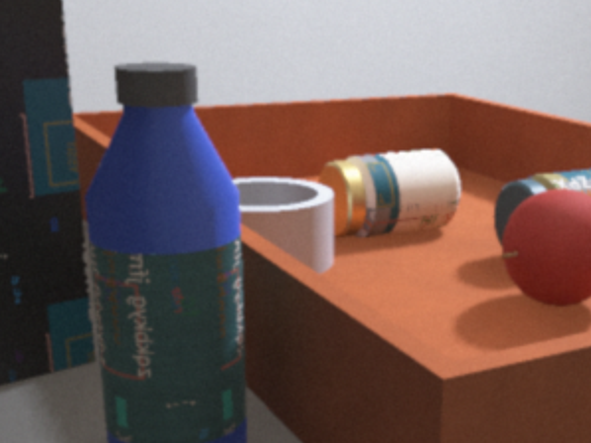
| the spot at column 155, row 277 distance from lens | 0.350 m |
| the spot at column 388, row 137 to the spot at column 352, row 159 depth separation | 0.245 m |
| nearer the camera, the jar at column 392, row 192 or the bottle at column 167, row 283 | the bottle |
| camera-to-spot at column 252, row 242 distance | 0.436 m |
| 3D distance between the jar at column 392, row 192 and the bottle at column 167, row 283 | 0.350 m |
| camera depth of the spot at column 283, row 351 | 0.407 m |
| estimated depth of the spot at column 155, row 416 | 0.365 m |
